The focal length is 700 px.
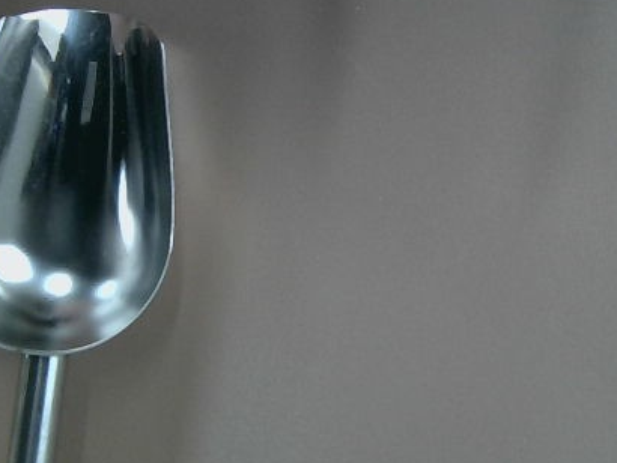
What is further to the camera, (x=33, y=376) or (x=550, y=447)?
(x=550, y=447)

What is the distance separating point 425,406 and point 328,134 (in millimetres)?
139

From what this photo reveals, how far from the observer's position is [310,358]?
33.3cm

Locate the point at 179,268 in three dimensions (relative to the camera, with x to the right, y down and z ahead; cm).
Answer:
(-6.0, 1.7, 33.1)

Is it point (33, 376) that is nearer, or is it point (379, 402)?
point (33, 376)

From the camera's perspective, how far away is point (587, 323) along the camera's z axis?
32.5 centimetres

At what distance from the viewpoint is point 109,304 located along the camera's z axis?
0.300 meters

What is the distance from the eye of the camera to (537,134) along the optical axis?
0.316m

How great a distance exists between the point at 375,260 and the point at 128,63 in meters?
0.140

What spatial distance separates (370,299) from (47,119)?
164 millimetres

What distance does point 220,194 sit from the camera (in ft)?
1.067

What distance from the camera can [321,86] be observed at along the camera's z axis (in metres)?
0.317

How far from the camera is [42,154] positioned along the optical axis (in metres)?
0.302

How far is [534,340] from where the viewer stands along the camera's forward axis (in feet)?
1.075

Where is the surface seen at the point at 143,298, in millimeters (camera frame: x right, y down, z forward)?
(-68, 28, 292)

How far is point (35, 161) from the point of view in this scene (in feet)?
0.989

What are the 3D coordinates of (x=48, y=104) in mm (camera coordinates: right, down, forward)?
(-110, -54, 303)

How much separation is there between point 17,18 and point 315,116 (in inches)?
5.17

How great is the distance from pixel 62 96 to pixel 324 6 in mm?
120

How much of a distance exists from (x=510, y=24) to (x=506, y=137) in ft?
0.165

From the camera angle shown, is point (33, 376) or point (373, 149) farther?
point (373, 149)
